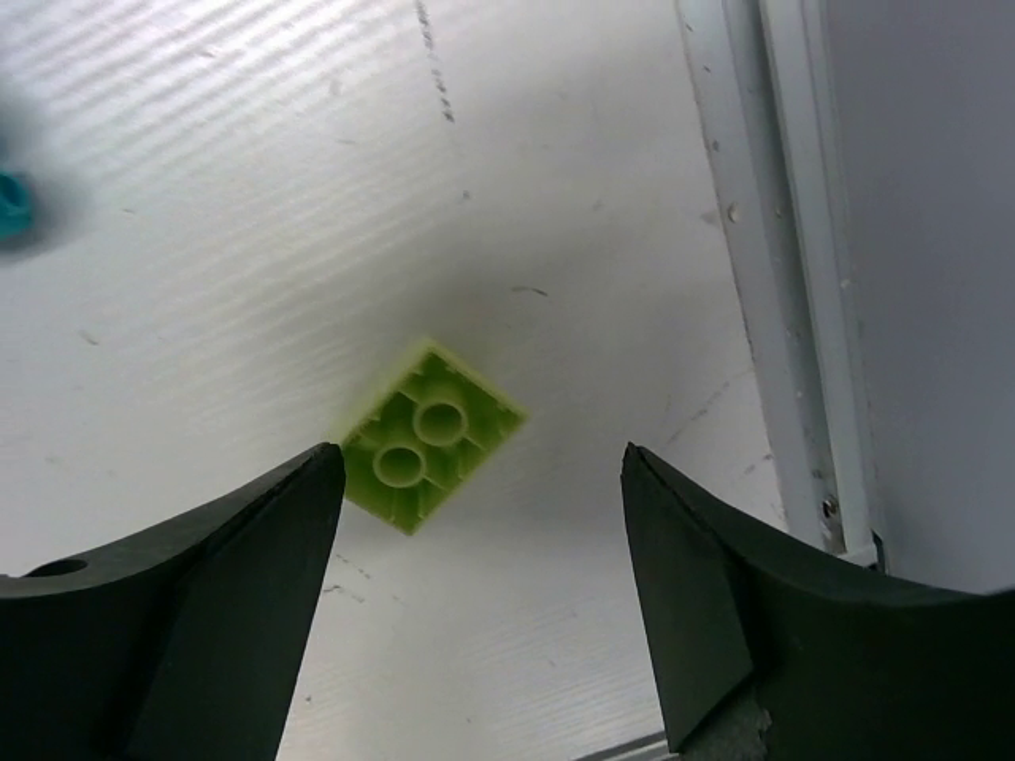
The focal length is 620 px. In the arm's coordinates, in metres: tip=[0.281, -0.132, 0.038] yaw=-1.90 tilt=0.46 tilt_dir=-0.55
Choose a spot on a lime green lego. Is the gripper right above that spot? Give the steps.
Lime green lego: at (438, 420)
Where the gripper would land: (479, 440)
Gap right in the image ≈ -0.010 m
Gap up in the image ≈ 0.005 m
Image right, in the arm's axes = (cos(yaw), sin(yaw)) = (cos(-1.90), sin(-1.90)) = (-0.323, -0.946)
Image up, in the arm's axes = (-sin(yaw), cos(yaw)) = (0.946, -0.323)
Move = gap right · image right + gap up · image up = -0.010 · (-0.323, -0.946) + 0.005 · (0.946, -0.323) = (0.008, 0.008) m
Target = tip + move = (0.281, -0.132) + (0.008, 0.008) = (0.289, -0.124) m
Distance to move = √(0.008² + 0.008²) = 0.011 m
Lined up (within 0.02 m)? 0.011 < 0.02, so yes
